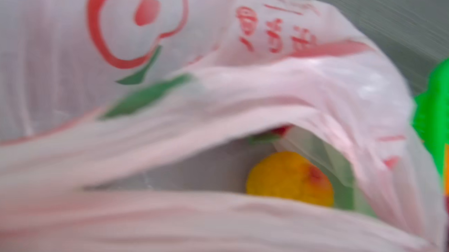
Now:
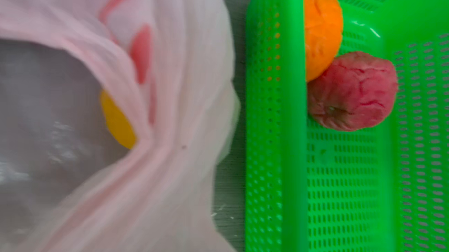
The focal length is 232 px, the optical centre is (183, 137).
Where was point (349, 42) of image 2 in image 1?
hidden
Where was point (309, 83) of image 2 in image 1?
hidden
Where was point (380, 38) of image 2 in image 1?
out of view
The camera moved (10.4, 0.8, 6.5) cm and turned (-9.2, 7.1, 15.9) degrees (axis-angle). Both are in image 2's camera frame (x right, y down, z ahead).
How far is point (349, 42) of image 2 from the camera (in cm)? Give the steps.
Match in image 1: hidden, so can't triangulate
Depth ≈ 28.0 cm
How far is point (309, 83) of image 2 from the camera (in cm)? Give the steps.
Match in image 1: hidden, so can't triangulate
Depth ≈ 22.5 cm
